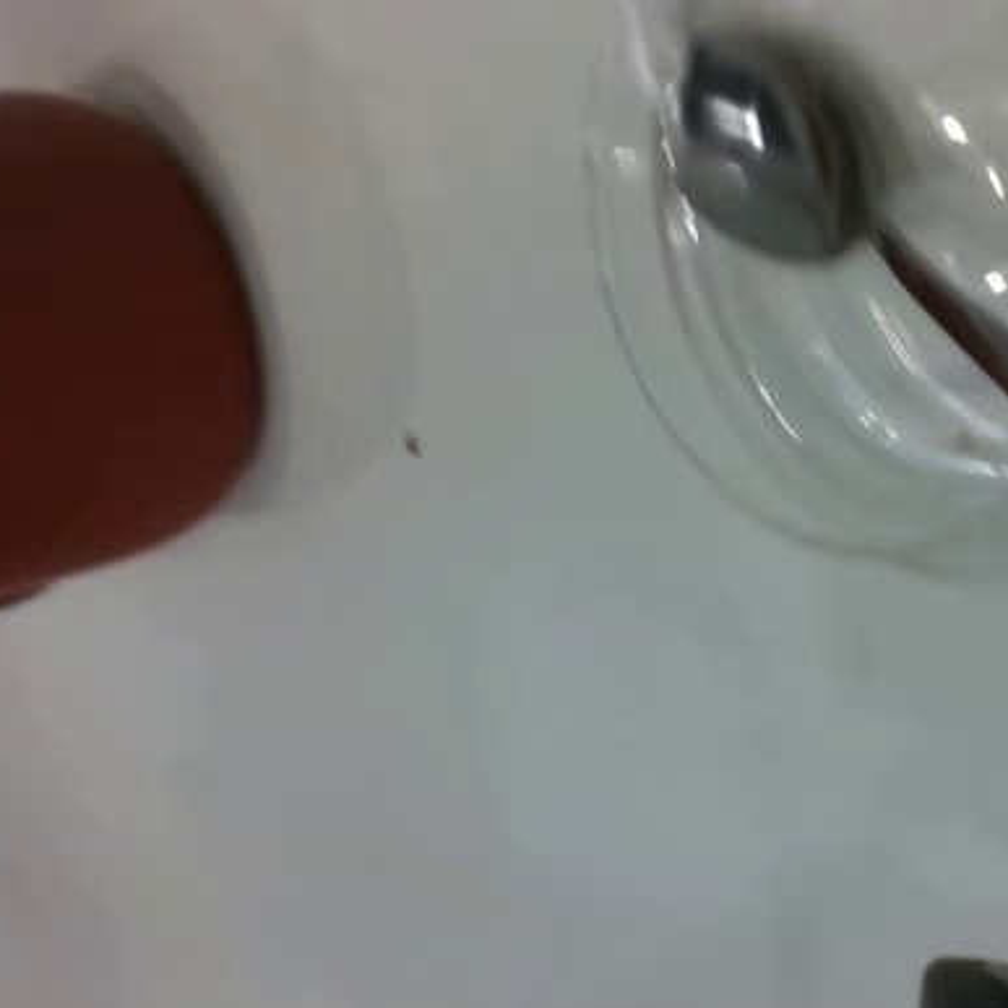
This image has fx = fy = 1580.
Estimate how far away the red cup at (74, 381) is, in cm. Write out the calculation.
Actual size: about 8.7 cm
Endpoints: (74, 102), (74, 571)
Size in the image = 571 - 102 = 469 px
Distance = focal length * actual size / size in the image = 1580 * 8.7 / 469 = 29.3 cm
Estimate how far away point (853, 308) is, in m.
0.200
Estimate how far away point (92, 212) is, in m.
0.283
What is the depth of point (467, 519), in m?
0.279
